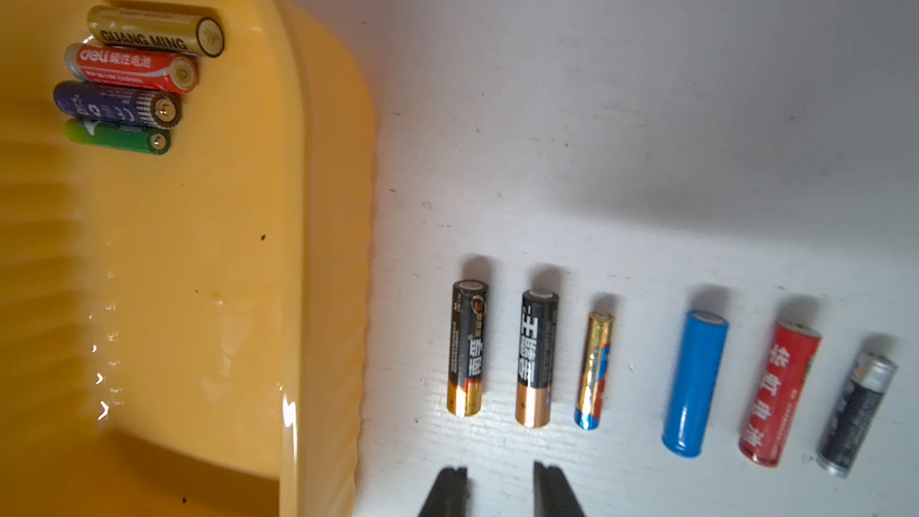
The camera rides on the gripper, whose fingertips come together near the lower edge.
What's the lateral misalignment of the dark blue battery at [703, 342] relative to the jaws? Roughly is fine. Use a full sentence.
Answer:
The lateral move that lines the hand up with the dark blue battery at [703, 342] is 7cm right.
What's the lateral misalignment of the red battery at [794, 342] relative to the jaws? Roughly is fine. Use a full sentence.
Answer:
The lateral move that lines the hand up with the red battery at [794, 342] is 10cm right.
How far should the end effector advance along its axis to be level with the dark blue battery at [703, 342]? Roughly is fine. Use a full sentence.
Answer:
To be level with the dark blue battery at [703, 342], the gripper must still advance 5cm.
